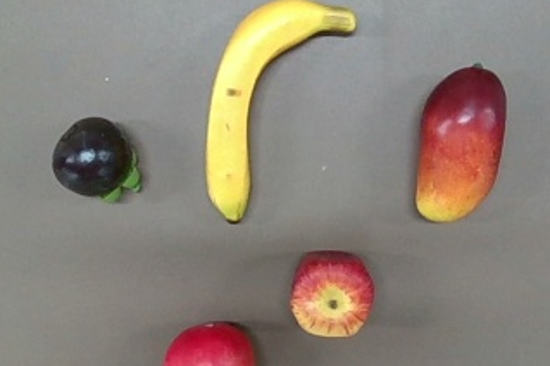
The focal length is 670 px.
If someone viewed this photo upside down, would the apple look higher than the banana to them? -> yes
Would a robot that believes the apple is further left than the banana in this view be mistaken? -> yes
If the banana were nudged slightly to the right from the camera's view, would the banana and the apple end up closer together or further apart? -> closer together
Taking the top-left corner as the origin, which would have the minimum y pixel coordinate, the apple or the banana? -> the banana
